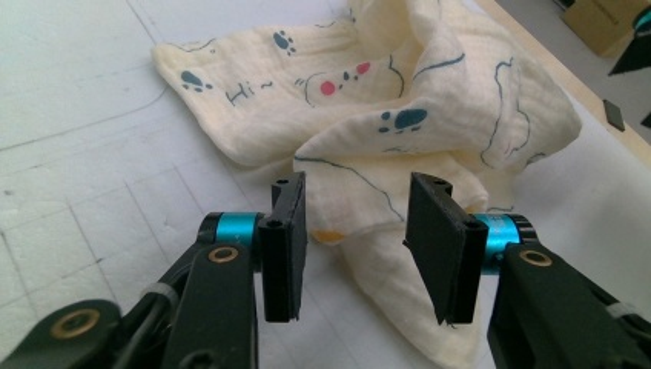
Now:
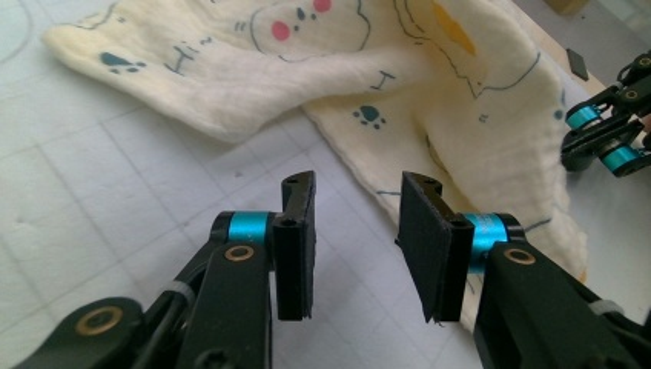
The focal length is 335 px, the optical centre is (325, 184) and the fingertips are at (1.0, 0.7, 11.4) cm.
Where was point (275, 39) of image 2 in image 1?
[322, 93]
